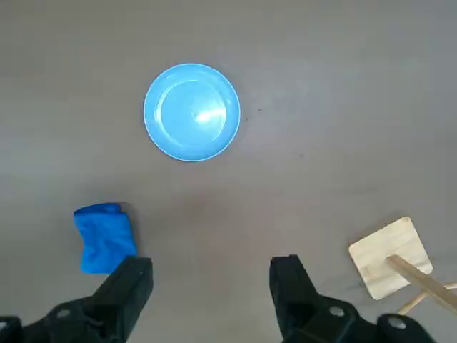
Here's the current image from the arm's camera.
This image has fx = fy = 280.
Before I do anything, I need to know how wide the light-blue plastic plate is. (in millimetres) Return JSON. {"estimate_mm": 198}
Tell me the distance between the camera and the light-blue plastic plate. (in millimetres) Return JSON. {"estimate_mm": 581}
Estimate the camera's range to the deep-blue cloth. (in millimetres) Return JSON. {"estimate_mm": 573}
